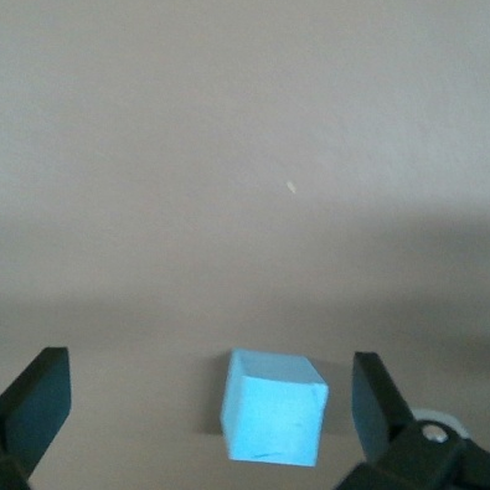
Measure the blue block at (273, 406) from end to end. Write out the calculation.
Actual size ~ 7.8 cm
Endpoints: (267, 463), (280, 353)
Apparent size = sqrt((280 - 267)**2 + (463 - 353)**2) = 111 px
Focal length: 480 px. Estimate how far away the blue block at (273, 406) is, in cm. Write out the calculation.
Distance = focal length * actual size / apparent size = 480 * 7.8 / 111 = 33.7 cm
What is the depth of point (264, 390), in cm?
32.0
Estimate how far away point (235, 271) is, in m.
0.375
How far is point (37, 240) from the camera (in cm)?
36.0
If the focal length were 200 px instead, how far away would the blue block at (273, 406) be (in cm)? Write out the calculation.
Distance = focal length * actual size / apparent size = 200 * 7.8 / 111 = 14.1 cm
